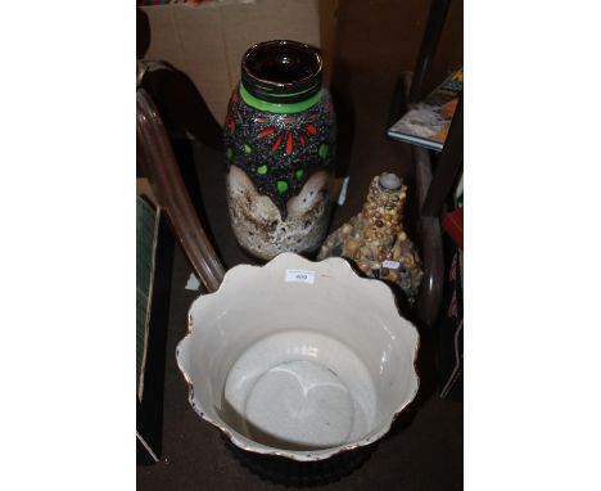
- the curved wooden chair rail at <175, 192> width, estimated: 41 mm
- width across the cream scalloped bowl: 288 mm
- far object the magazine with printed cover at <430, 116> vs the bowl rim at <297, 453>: the magazine with printed cover
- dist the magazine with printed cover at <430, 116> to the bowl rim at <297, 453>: 641 mm
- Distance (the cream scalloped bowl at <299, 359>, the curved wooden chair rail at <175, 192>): 272 mm
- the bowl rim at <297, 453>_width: 243 mm
